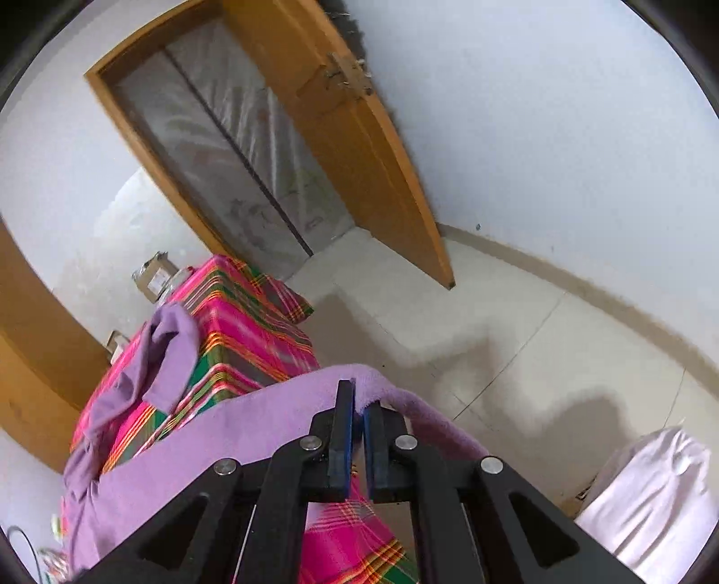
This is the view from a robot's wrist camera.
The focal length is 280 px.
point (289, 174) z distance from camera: 1569 millimeters
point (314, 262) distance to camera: 1871 millimeters
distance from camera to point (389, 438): 83 millimeters
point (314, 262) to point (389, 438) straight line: 1859 millimeters
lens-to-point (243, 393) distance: 242 millimeters
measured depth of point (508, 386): 749 millimeters
